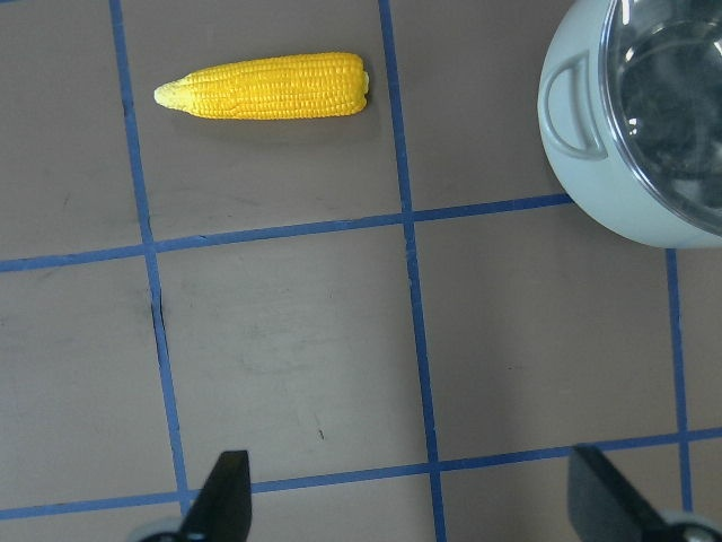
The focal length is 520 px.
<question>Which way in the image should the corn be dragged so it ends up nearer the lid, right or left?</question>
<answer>right</answer>
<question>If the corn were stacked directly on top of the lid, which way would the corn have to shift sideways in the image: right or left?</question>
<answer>right</answer>
